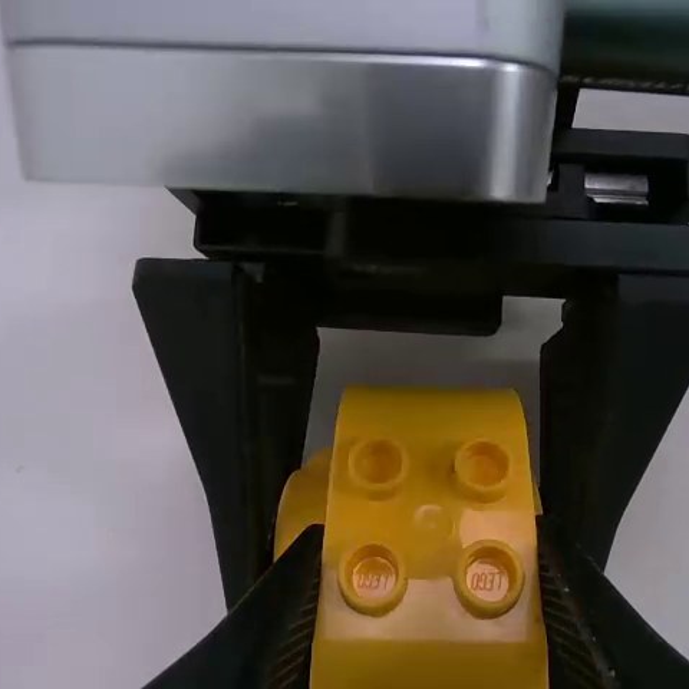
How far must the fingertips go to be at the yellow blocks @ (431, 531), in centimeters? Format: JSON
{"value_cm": 1.1}
